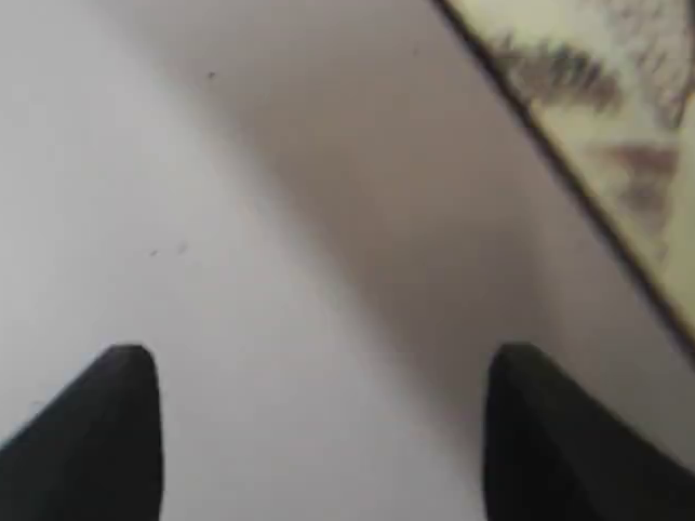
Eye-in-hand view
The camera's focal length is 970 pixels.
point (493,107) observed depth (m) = 0.305
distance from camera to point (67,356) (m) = 0.235
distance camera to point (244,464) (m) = 0.250
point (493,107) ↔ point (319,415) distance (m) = 0.113
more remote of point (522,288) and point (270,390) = point (522,288)
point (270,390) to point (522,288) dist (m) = 0.087
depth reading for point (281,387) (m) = 0.258
